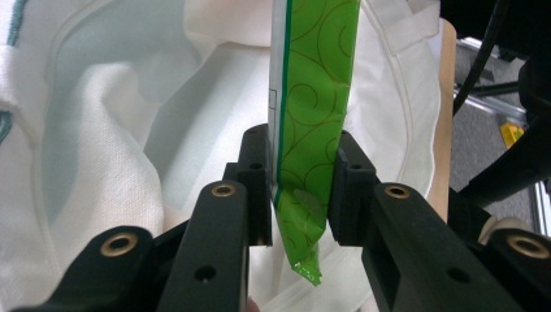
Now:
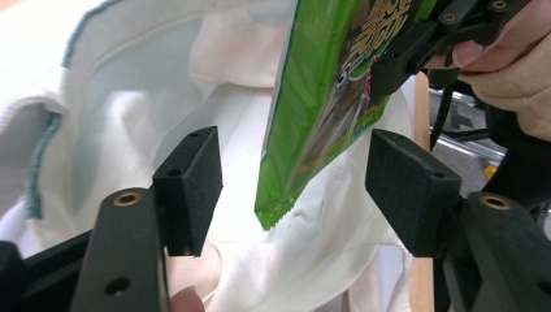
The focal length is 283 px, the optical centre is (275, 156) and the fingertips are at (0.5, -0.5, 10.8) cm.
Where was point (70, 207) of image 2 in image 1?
[43, 215]
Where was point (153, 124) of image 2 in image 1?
[145, 96]
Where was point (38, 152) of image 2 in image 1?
out of view
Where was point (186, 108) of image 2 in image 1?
[183, 73]
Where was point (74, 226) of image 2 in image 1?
[51, 239]
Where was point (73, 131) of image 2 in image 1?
[34, 127]
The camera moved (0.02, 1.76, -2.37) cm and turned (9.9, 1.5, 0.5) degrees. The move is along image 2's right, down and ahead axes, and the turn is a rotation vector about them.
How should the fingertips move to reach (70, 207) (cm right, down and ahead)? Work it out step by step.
Match in image 1: (43, 215)
Lens distortion: small
Without the rotation = (43, 215) rotated by (-9.9, -1.5, -0.5) degrees = (18, 273)
Shift in y = 273 - 207 = 66 px
Pixels from centre = 273 - 156 = 117 px
Depth = (focal length * move down - pixels from centre * move ahead) / shift = (283 * 1.76 - 117 * (-2.37)) / 66 = (498.08 - (-277.29)) / 66 = 775.37 / 66 = 11.7 cm
Right of the camera = (x - centre x) * depth / focal length = (70 - 275) * 11.7 / 283 = -8.5 cm
Down from the camera = (y - centre y) * depth / focal length = (207 - 156) * 11.7 / 283 = 2.1 cm
Offset = (right, down, depth) - fingertips = (-8.5, 2.1, 11.7) - (0.5, -0.5, 10.8) = (-9.0, 2.6, 0.9) cm
Between the fingers? no
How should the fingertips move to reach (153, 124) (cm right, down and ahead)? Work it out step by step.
Match in image 1: (145, 96)
Lens distortion: small
Without the rotation = (145, 96) rotated by (-9.9, -1.5, -0.5) degrees = (138, 146)
Shift in y = 146 - 124 = 22 px
Pixels from centre = 146 - 156 = -10 px
Depth = (focal length * move down - pixels from centre * move ahead) / shift = (283 * 1.76 - (-10) * (-2.37)) / 22 = (498.08 - 23.7) / 22 = 474.38 / 22 = 21.6 cm
Right of the camera = (x - centre x) * depth / focal length = (153 - 275) * 21.6 / 283 = -9.3 cm
Down from the camera = (y - centre y) * depth / focal length = (124 - 156) * 21.6 / 283 = -2.4 cm
Offset = (right, down, depth) - fingertips = (-9.3, -2.4, 21.6) - (0.5, -0.5, 10.8) = (-9.8, -1.9, 10.8) cm
Between the fingers? no
